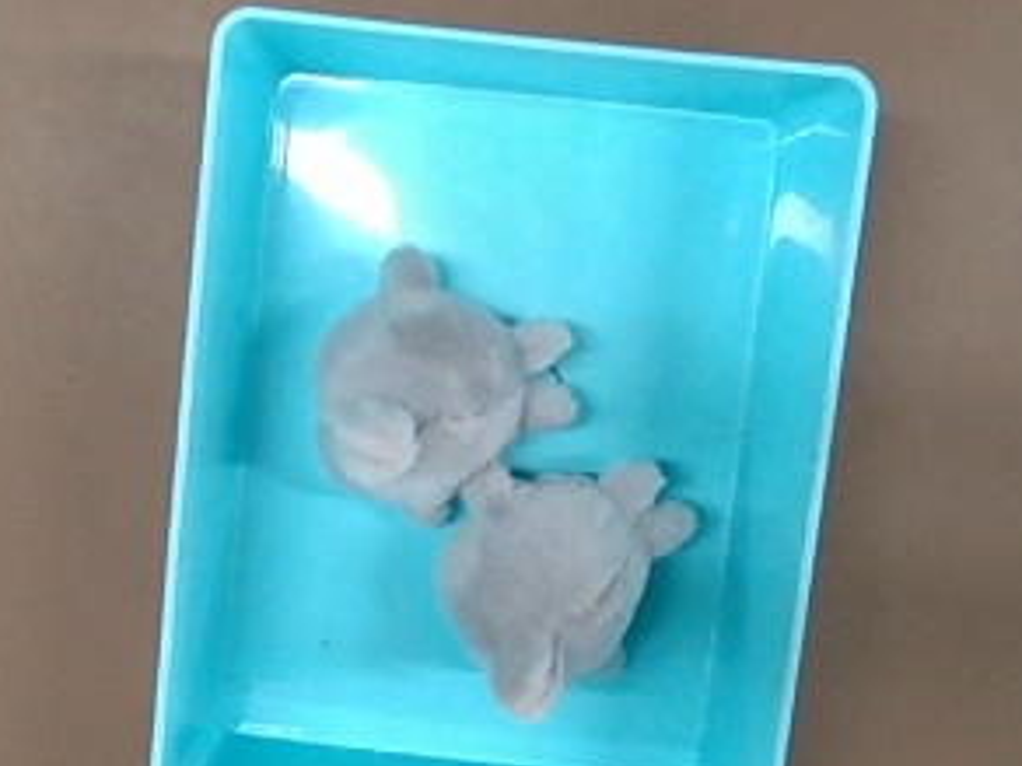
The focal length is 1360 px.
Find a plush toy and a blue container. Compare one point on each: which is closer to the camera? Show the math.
Plush toy: pixel (421, 372), depth: about 53.9 cm
Blue container: pixel (656, 197), depth: about 59.6 cm
Compare the depths: 53.9 < 59.6
Answer: plush toy
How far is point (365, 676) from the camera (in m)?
0.62
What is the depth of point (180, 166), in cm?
59.8
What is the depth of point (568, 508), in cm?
56.2
